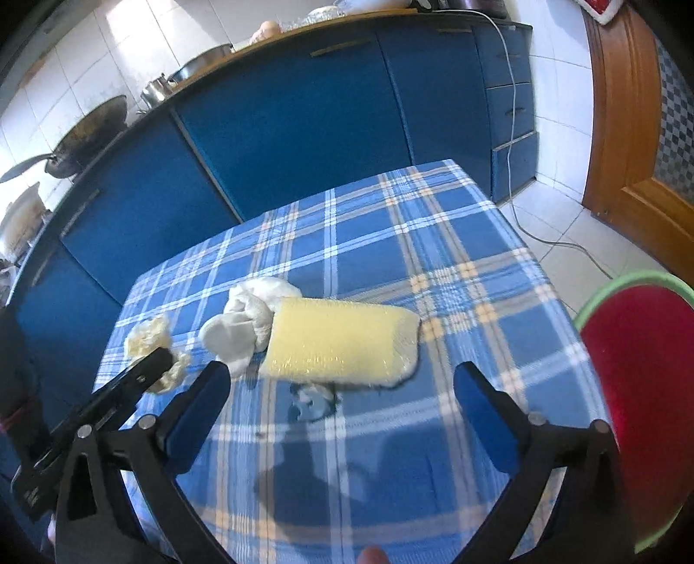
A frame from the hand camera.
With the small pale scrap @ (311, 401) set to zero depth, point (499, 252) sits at 0.034 m.
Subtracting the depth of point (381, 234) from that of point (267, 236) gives 0.066 m.
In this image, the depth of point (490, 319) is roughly 0.148 m.
